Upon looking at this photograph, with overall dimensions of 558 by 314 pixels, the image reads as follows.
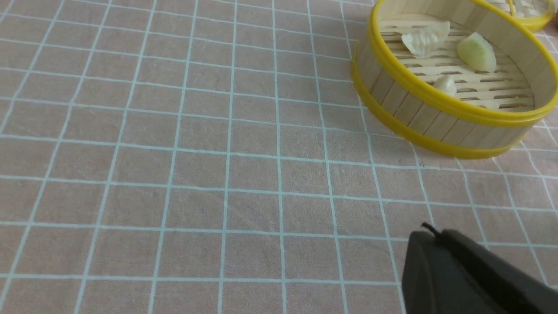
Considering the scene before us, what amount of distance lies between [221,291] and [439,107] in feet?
0.835

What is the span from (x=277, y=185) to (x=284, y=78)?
14.0 centimetres

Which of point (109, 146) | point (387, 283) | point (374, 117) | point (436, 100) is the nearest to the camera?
point (387, 283)

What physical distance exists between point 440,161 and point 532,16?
35.6cm

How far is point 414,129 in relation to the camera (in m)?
0.402

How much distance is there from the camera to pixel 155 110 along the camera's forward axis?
376mm

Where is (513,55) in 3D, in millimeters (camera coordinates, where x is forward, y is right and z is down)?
(482, 283, -130)

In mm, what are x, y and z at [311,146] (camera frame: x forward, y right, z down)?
(386, 30, -15)

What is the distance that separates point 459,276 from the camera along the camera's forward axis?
9.3cm

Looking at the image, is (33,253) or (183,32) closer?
(33,253)

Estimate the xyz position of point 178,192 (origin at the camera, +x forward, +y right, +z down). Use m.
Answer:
(0.330, -0.086, 0.026)

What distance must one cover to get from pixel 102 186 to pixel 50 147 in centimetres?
6.0

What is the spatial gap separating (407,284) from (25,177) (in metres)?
0.313

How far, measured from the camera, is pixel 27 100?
14.03 inches

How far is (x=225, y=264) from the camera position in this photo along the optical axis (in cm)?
30.2

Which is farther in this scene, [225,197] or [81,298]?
[225,197]

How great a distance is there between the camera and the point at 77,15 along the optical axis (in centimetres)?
43.2

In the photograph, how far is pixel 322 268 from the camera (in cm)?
31.5

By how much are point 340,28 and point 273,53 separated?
0.110m

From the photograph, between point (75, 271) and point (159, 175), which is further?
point (159, 175)

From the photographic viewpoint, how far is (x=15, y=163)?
0.319m

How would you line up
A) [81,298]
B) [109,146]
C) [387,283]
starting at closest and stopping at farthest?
[81,298] < [387,283] < [109,146]

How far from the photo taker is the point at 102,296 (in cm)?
27.4
